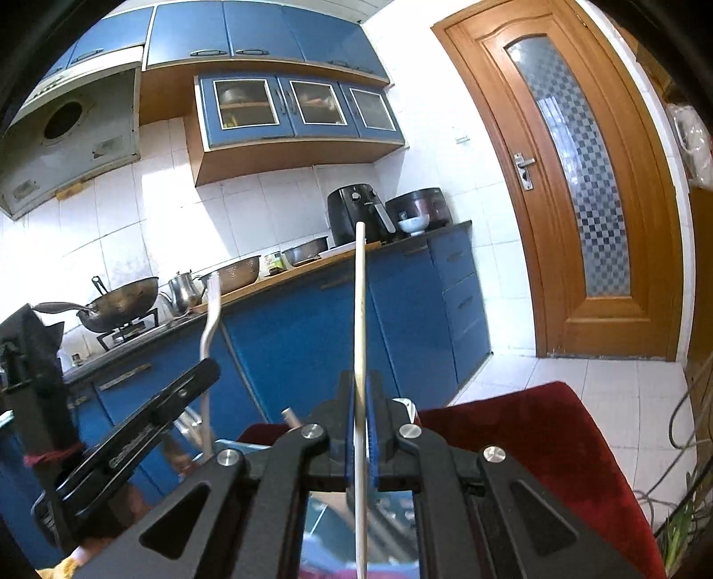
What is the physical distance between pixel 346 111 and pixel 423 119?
45.7 cm

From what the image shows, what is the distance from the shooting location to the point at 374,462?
7.0 centimetres

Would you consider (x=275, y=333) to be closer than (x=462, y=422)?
No

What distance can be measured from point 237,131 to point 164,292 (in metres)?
0.688

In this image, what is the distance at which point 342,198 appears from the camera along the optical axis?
1.103m

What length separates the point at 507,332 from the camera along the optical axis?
1.387 m

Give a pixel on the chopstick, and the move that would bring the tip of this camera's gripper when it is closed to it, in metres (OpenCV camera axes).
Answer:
[360,303], offset (0.001, -0.040, 0.012)

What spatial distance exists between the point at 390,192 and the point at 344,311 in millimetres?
1115

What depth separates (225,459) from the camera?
0.062m

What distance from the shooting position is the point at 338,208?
1.150 m

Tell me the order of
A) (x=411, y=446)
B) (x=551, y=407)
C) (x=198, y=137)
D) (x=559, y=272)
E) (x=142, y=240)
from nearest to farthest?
1. (x=411, y=446)
2. (x=551, y=407)
3. (x=198, y=137)
4. (x=142, y=240)
5. (x=559, y=272)

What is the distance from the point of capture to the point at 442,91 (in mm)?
1072

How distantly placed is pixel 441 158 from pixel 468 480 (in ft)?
5.101

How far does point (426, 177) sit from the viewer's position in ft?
4.576

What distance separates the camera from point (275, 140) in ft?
2.920

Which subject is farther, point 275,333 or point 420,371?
point 420,371

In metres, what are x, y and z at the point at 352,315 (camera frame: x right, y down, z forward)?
(-0.015, 0.017, 0.852)

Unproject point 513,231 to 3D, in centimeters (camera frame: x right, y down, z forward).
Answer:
(77.5, -38.9, 116.1)
